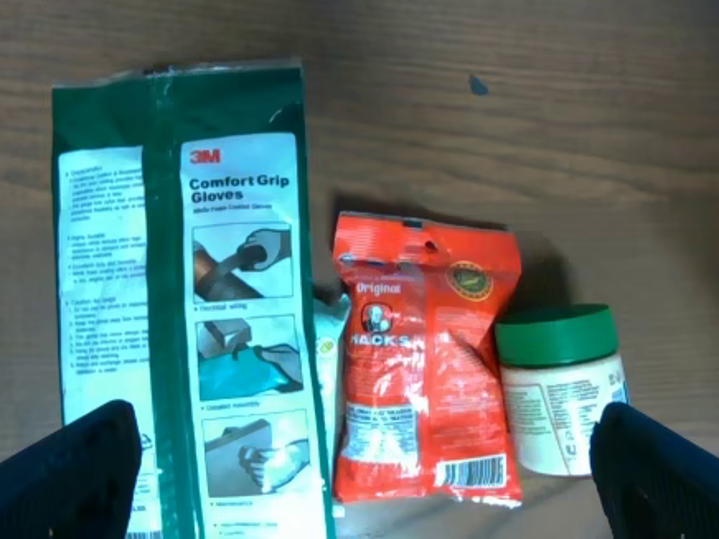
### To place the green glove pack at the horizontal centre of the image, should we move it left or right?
Right

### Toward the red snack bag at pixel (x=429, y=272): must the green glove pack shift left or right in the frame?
Right

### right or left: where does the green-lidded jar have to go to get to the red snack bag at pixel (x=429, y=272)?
Left

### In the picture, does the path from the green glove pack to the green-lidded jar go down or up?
Down

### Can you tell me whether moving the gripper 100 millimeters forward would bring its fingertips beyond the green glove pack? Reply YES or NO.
NO

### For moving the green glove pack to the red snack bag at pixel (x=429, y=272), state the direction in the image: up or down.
Down

